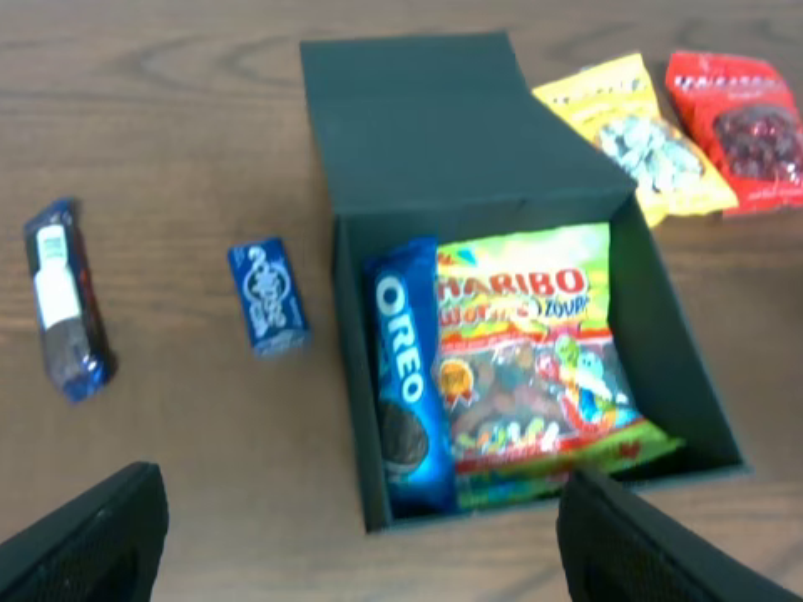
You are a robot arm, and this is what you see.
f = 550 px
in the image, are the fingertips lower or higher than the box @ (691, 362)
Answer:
lower
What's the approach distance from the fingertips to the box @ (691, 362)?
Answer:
roughly 0.20 metres
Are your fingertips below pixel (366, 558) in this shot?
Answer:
no
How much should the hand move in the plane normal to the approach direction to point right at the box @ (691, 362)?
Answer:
right by 0.20 metres, then down by 0.10 metres
